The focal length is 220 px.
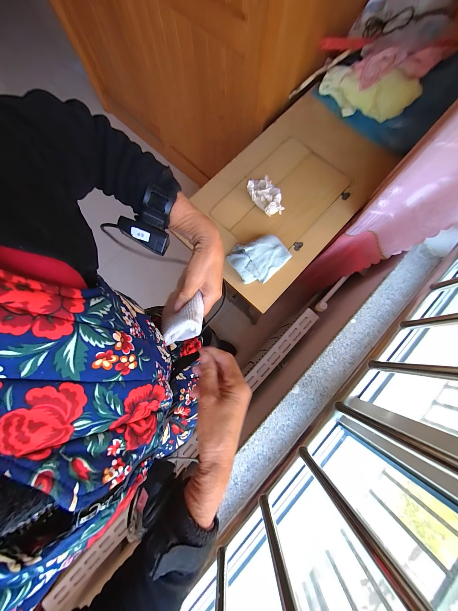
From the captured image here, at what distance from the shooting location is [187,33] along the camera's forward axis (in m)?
0.74

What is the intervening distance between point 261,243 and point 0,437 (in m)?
0.61

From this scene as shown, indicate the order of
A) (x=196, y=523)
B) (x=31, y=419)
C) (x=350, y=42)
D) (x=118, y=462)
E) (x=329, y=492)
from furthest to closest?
(x=350, y=42) → (x=329, y=492) → (x=196, y=523) → (x=118, y=462) → (x=31, y=419)

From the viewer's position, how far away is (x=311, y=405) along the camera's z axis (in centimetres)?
60.7

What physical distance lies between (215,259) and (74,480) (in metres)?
0.26

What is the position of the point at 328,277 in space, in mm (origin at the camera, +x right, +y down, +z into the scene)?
(517, -145, 1123)

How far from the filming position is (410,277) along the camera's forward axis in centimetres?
67.8

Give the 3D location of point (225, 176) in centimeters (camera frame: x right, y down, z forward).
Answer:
(-0.8, -41.6, 70.5)

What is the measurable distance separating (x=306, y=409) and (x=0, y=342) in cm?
65.3

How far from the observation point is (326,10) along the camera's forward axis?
0.66m

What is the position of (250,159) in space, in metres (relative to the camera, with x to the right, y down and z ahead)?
(0.071, -0.478, 0.713)

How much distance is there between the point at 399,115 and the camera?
2.210 feet

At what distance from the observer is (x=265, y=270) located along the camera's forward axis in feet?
2.09

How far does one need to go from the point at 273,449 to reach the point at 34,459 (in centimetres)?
59.0

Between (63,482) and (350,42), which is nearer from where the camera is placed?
(63,482)

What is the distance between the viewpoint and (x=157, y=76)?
3.686 feet

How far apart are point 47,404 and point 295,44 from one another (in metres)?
1.10

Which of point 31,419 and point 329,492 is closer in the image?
point 31,419

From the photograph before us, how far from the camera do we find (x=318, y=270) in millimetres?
1172

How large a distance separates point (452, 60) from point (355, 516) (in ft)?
3.59

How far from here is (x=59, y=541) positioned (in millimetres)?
137

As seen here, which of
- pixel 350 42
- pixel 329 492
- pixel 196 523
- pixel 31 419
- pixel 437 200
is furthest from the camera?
pixel 350 42

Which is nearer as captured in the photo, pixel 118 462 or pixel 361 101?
pixel 118 462
